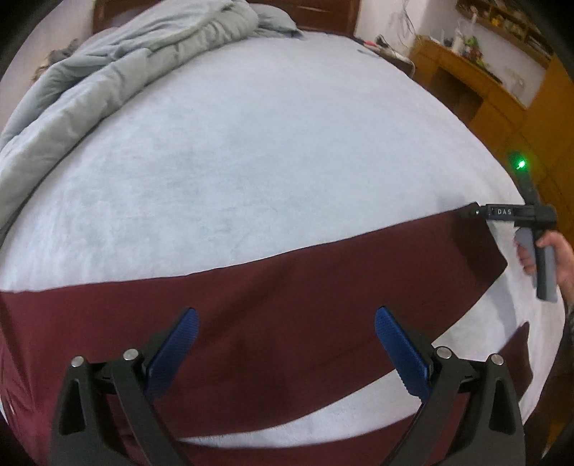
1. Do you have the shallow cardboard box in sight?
No
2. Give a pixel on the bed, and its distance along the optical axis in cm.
[250, 161], 29.7 cm
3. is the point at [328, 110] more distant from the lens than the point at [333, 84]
No
